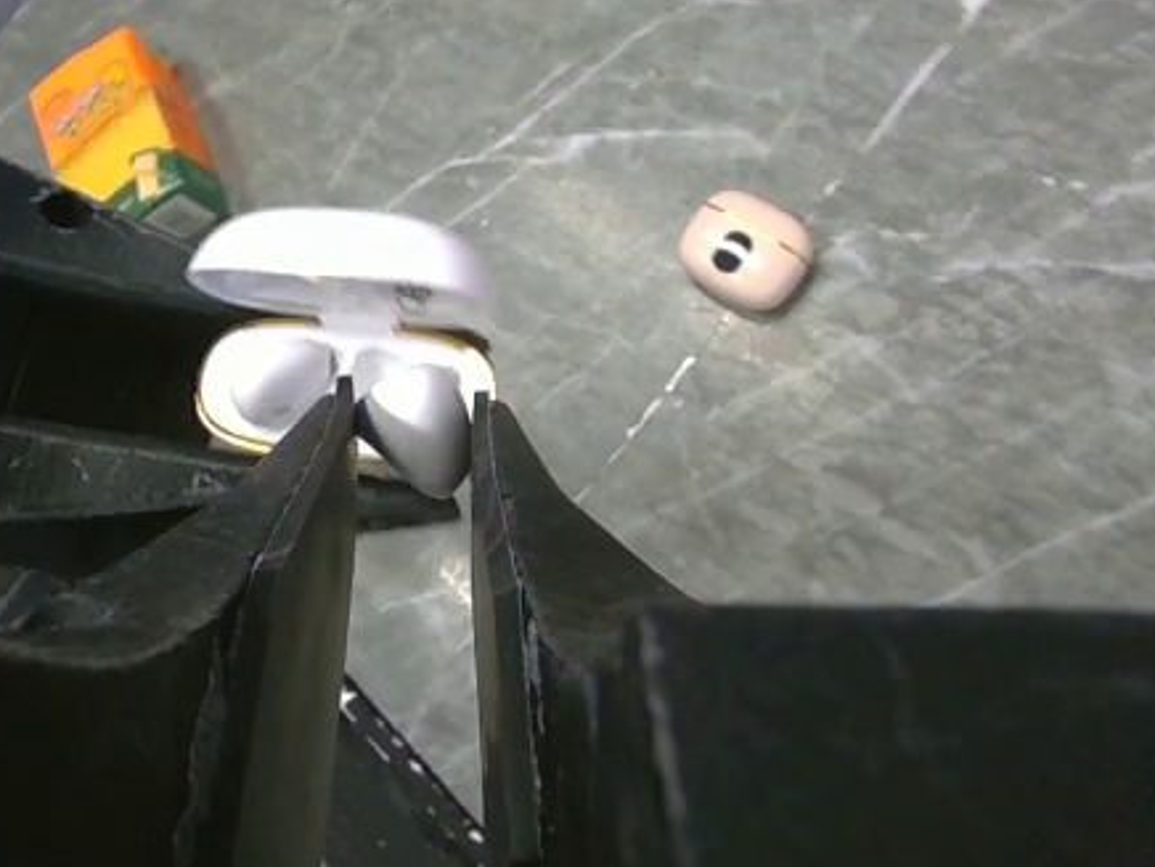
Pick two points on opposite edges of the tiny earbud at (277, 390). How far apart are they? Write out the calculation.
Actual size ≈ 1.8 cm
Opposite edges: (246, 420), (324, 347)
Size in the image = √((324 - 246)² + (420 - 347)²) = 107 px
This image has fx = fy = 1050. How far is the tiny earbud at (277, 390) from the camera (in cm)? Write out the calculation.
Distance = focal length × actual size / size in the image = 1050 × 1.8 / 107 = 17.7 cm
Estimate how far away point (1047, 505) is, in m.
0.397
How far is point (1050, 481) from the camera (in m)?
0.399
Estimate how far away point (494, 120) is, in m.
0.536
